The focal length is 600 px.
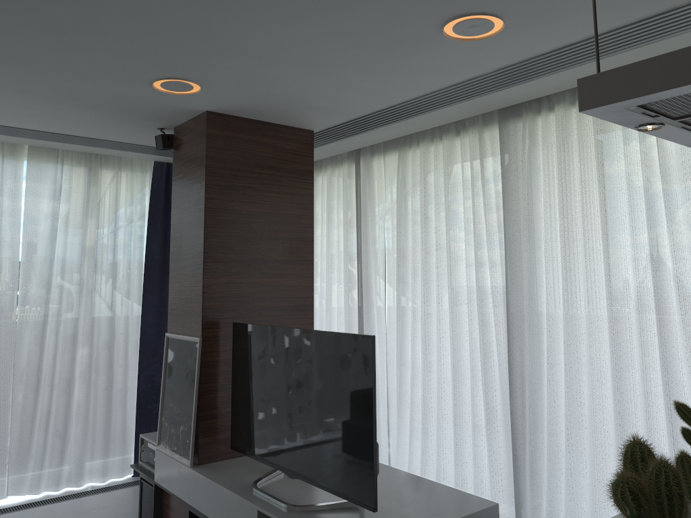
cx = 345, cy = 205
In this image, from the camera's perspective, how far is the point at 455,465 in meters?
3.76

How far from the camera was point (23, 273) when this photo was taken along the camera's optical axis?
439 cm

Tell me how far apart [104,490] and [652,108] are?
185 inches

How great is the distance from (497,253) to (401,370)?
1.15m

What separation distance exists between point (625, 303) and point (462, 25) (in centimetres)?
167

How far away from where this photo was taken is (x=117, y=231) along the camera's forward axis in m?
4.80

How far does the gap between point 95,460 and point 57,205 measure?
1.98m

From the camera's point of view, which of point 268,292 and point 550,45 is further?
point 268,292

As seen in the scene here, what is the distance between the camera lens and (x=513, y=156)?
3.60 metres

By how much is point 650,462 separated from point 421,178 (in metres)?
2.94

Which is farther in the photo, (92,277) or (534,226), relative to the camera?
(92,277)

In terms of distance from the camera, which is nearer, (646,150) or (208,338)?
(646,150)

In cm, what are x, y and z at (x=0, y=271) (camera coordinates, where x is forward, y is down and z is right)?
(428, 47, -248)

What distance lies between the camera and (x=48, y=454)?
173 inches

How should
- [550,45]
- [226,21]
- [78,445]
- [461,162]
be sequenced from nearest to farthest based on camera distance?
[226,21] < [550,45] < [461,162] < [78,445]

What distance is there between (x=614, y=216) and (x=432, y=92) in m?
1.15

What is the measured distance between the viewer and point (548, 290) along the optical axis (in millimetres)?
3341

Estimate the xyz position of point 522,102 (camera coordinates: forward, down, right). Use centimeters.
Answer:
(348, -61, 103)

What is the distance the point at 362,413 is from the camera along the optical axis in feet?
8.23

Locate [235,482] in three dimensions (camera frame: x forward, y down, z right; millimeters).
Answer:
(3045, 1414, -564)

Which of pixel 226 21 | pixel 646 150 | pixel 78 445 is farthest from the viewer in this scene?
pixel 78 445

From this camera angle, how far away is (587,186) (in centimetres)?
323

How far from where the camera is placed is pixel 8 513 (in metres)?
3.99
